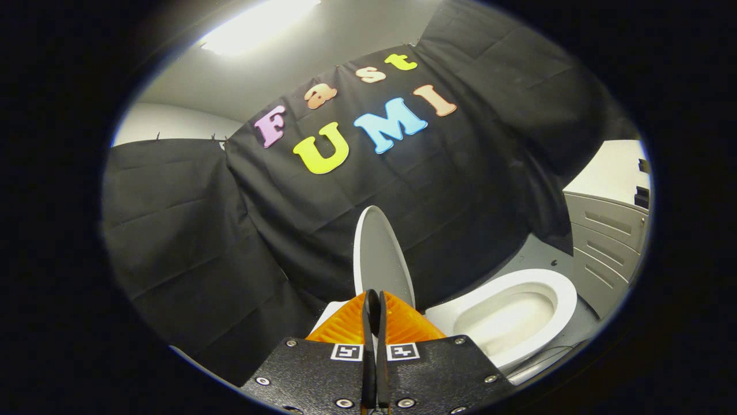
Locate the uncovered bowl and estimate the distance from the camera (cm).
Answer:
(506,317), 34.2 cm

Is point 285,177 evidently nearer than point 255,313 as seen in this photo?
No

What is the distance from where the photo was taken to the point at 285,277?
40.53 inches

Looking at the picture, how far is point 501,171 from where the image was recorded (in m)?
1.022

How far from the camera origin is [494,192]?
41.00 inches

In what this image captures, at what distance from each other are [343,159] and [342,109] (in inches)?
15.50

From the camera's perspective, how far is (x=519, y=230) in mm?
1085

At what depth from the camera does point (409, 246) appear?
3.493ft

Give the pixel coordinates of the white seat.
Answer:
[567, 300]

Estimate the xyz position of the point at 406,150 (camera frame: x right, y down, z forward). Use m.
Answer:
(0.170, -0.425, 1.010)

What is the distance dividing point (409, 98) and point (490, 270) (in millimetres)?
1436

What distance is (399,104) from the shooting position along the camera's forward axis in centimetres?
97.8

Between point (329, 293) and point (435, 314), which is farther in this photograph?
point (329, 293)

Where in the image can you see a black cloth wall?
[201, 230]

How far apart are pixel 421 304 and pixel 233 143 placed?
1.862 m

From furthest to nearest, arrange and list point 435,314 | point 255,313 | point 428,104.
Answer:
point 428,104 → point 255,313 → point 435,314

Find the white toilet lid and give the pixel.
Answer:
(381,253)

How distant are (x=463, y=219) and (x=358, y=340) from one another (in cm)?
111.7

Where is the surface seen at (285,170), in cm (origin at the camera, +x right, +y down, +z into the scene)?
(-54.1, -30.3, 100.9)

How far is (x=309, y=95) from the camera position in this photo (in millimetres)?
975

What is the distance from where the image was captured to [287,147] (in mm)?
1003
